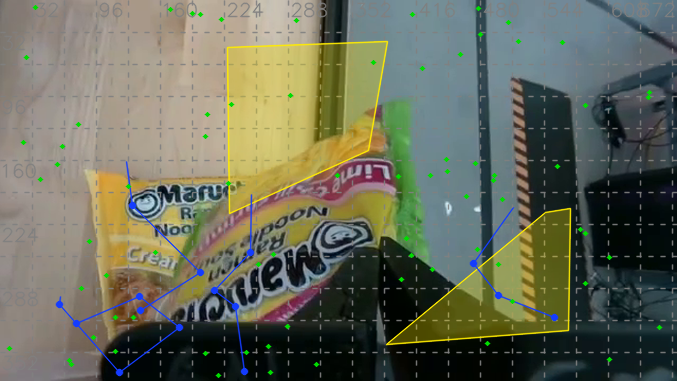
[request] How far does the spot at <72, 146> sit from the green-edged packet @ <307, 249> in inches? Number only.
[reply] 8
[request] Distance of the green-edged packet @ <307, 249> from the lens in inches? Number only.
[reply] 4
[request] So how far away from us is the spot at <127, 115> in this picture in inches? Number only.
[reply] 9
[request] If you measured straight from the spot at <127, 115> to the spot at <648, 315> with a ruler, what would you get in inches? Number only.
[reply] 103
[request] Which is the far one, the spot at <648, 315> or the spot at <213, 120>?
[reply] spot at <648, 315>
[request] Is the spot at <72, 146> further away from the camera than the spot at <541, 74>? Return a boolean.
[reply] False
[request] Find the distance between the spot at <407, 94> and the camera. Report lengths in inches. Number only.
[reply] 56
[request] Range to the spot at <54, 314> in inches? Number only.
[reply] 8
